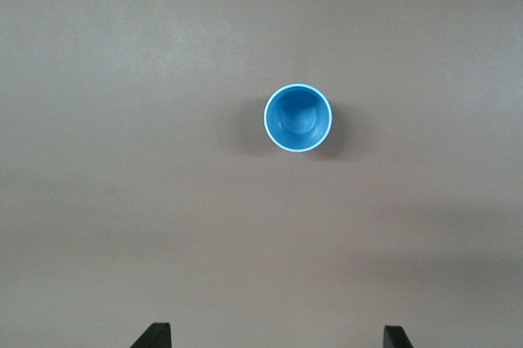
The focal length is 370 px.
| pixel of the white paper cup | No white paper cup in this image |
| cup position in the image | (297, 117) |
